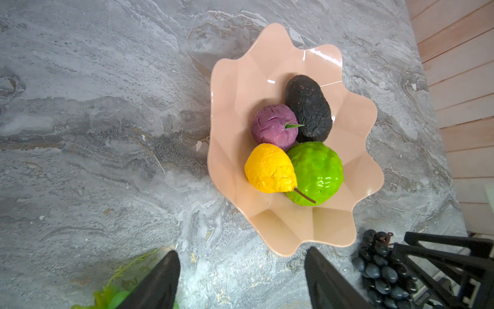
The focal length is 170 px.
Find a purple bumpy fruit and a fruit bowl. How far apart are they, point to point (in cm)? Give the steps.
Purple bumpy fruit: pixel (274, 127), depth ≈ 19.8 cm
Fruit bowl: pixel (235, 107), depth ≈ 21.4 cm
Offset in the image plane ≈ 5.2 cm
Depth offset = 21.4 - 19.8 = 1.6 cm
Distance = sqrt(offset in the image plane^2 + depth offset^2) = sqrt(5.2^2 + 1.6^2) = 5.4 cm
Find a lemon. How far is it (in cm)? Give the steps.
Location: (267, 169)
Edges: (244, 171), (293, 165)
Apparent size = sqrt((293 - 244)^2 + (171 - 165)^2) = 49 px
Real size ≈ 5.3 cm
Distance = focal length * real size / apparent size = 170 * 5.3 / 49 = 18.4 cm
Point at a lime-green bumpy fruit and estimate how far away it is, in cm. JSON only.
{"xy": [315, 171], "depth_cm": 19.2}
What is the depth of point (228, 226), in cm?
22.1
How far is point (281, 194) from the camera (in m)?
0.24
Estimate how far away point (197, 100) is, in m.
0.23
